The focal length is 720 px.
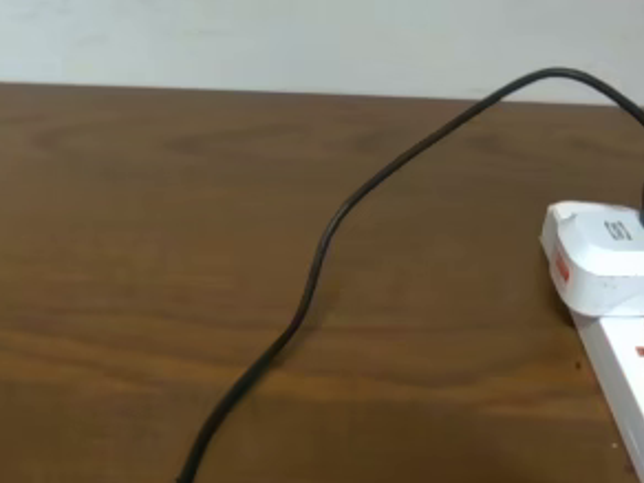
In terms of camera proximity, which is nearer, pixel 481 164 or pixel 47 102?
pixel 481 164

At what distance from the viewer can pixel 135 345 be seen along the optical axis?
35.4 centimetres

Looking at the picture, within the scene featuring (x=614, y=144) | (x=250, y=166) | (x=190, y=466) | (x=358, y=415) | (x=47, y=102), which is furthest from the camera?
(x=47, y=102)

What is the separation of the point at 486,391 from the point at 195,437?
5.27 inches

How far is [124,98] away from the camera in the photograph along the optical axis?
0.603 metres

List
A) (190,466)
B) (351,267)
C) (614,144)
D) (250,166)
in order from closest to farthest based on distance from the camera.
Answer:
(190,466) < (351,267) < (250,166) < (614,144)

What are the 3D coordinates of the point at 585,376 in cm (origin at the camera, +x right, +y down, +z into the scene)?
(12.5, 6.4, 34.7)

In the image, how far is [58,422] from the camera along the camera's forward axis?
12.32 inches

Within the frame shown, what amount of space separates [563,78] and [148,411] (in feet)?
1.495

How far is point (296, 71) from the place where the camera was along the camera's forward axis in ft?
1.994

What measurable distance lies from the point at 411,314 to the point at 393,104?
27.2cm

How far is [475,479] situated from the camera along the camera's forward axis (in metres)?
0.296

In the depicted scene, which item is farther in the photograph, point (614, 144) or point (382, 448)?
point (614, 144)

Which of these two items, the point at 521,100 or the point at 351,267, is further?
the point at 521,100

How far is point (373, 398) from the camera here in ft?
1.085

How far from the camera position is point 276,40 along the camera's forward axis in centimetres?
59.3

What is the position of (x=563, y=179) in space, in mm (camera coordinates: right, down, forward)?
(169, -44, 506)

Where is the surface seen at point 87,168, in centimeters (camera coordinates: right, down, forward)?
(-16.6, -5.2, 49.9)

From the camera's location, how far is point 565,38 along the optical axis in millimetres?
585

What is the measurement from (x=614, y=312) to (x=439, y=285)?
3.71 inches

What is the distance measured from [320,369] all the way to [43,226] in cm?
20.9

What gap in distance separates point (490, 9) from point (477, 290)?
28.1 centimetres

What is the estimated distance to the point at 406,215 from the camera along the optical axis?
1.513 feet
